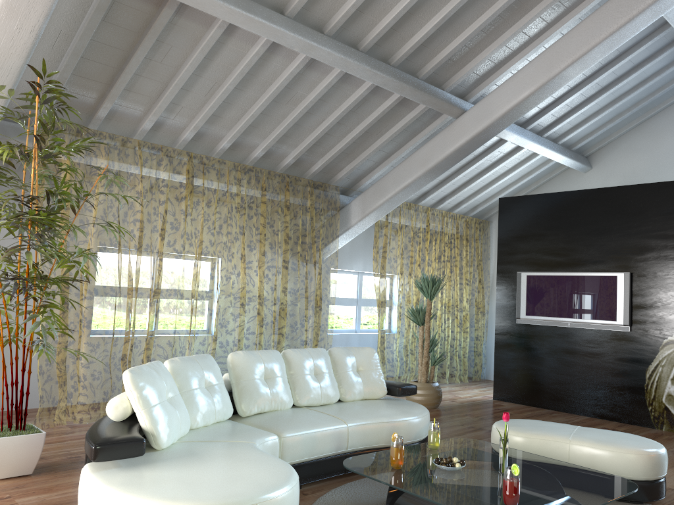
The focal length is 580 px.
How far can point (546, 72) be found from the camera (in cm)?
557

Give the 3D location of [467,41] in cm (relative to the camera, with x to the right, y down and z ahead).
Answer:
(124, -200, 552)

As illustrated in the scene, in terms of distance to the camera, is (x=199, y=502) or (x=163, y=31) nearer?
(x=199, y=502)

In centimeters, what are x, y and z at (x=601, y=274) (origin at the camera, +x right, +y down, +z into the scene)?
(297, 25, 655)

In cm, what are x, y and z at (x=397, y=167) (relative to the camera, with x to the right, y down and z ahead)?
(71, -100, 682)

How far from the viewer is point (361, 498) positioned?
11.4 feet

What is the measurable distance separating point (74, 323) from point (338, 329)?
4.75m

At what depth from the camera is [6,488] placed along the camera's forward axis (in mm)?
3386

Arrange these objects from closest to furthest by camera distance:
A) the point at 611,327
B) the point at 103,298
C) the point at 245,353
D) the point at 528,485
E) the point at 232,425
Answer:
the point at 528,485, the point at 232,425, the point at 245,353, the point at 611,327, the point at 103,298

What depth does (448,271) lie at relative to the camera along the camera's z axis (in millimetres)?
20585

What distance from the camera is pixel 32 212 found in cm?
330

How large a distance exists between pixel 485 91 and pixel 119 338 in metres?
7.16

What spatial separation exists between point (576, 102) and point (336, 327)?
14.4ft

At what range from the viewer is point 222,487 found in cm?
245

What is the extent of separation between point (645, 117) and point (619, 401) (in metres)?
3.96

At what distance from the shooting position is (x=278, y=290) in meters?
11.2

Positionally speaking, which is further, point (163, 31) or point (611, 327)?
point (611, 327)

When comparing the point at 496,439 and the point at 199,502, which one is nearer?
the point at 199,502

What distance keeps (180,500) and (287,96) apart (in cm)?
418

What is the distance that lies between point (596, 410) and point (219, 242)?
22.3 feet

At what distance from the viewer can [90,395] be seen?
31.5 feet

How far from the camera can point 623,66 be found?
22.1ft

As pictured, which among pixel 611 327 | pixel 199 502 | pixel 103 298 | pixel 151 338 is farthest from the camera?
pixel 151 338
